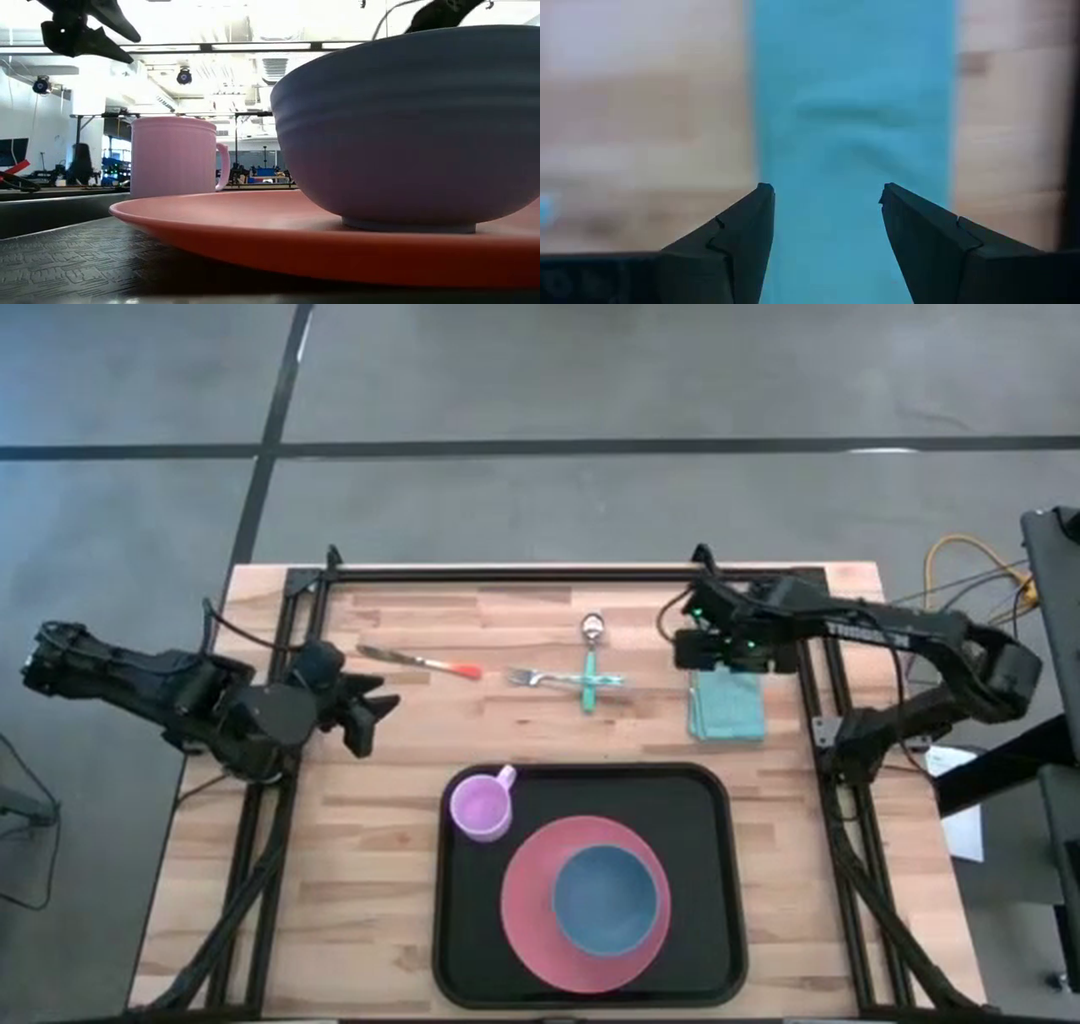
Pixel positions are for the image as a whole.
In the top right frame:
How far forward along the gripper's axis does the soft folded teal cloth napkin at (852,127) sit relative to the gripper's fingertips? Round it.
Around 6cm.
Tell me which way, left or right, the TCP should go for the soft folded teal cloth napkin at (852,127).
Right.
